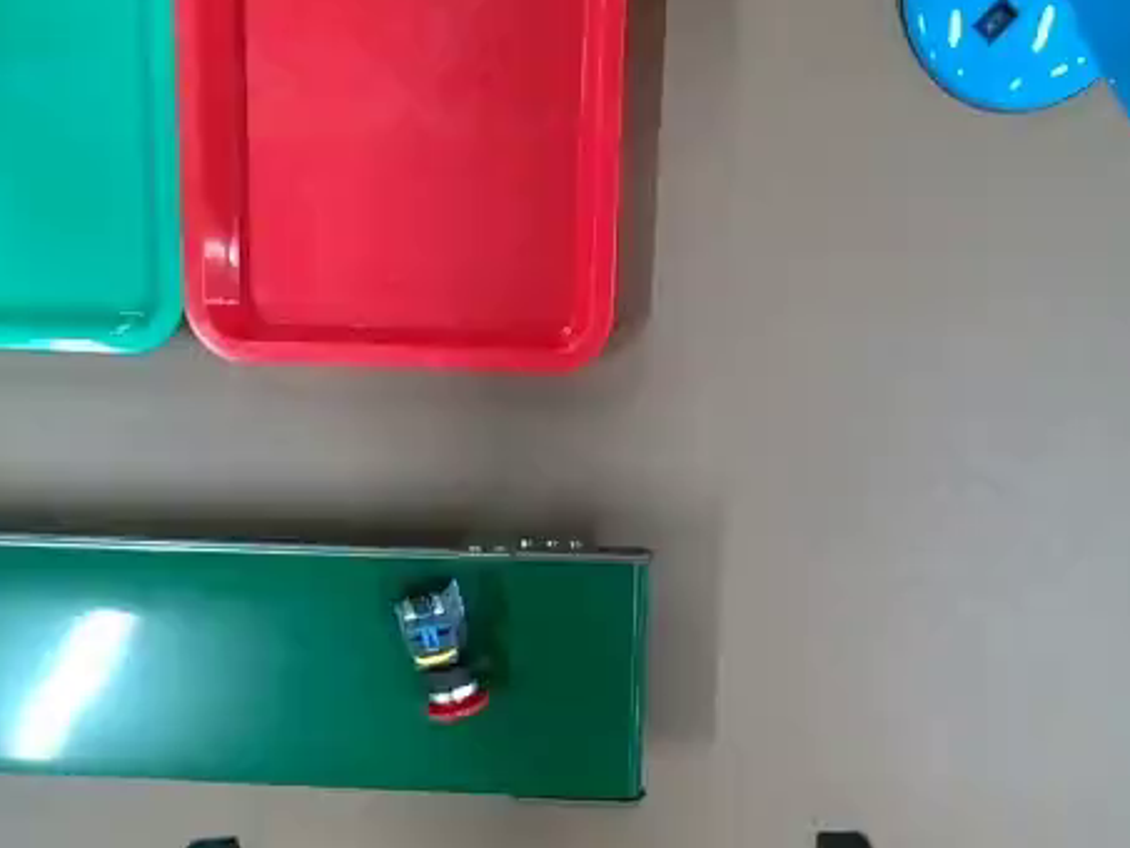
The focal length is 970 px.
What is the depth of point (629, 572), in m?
0.57
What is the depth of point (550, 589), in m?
0.57
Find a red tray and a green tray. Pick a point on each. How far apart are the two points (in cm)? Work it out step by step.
Red tray: at (402, 61), depth ~ 58.7 cm
Green tray: at (48, 657), depth ~ 58.9 cm
Gap across the image ~ 42.5 cm
Depth gap = 58.9 - 58.7 = 0.2 cm
Total distance = sqrt(gap across the image**2 + depth gap**2) = sqrt(42.5**2 + 0.2**2) = 42.5 cm
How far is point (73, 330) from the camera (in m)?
0.60
